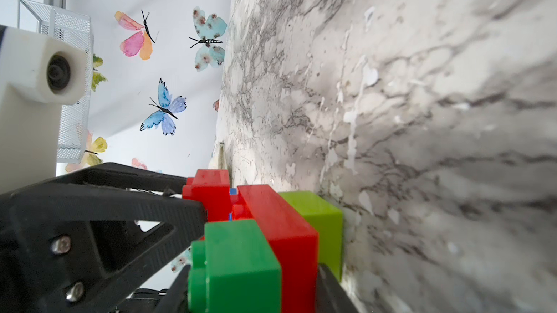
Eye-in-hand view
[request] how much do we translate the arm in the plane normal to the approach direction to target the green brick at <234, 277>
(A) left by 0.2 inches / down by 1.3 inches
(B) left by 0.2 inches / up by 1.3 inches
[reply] (B)
